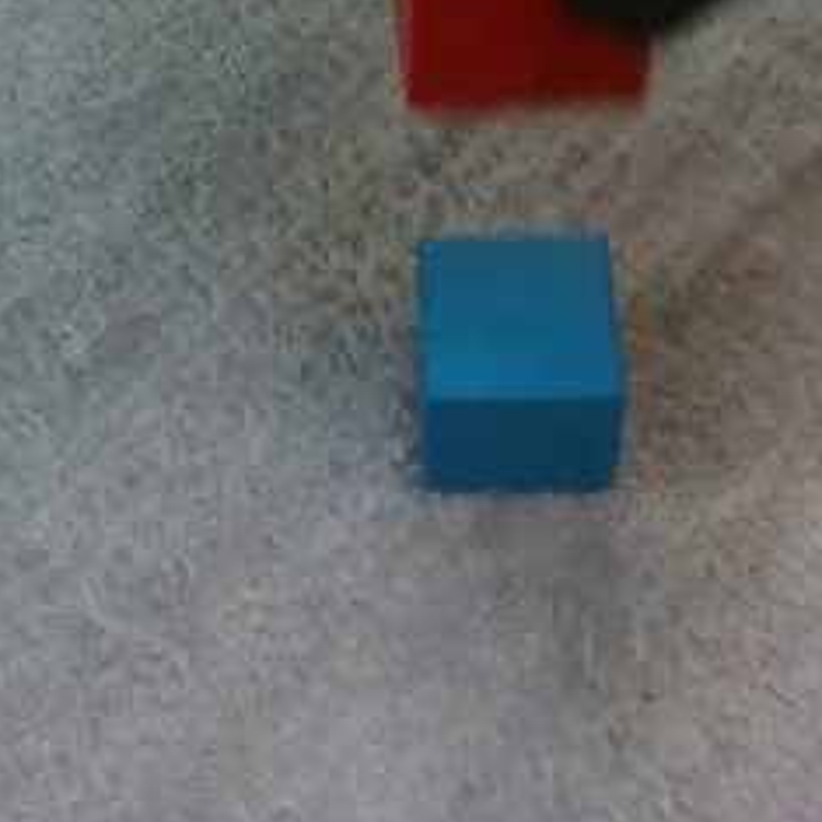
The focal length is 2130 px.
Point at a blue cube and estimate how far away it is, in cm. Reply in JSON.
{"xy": [519, 362], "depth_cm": 39.9}
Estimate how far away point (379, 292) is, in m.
0.452
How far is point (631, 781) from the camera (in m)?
0.386
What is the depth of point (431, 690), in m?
0.401
